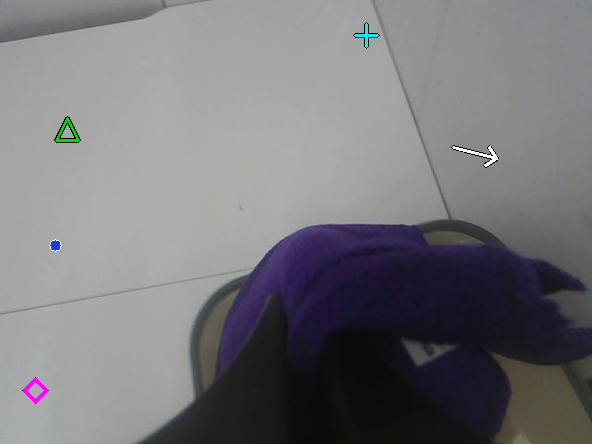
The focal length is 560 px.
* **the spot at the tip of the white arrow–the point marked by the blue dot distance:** 49.4 cm.
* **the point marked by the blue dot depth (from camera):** 64.3 cm.
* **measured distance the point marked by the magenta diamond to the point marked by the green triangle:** 33.7 cm.
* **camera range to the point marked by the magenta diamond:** 55.5 cm.
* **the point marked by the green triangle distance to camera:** 73.3 cm.
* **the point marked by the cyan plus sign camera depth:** 81.1 cm.
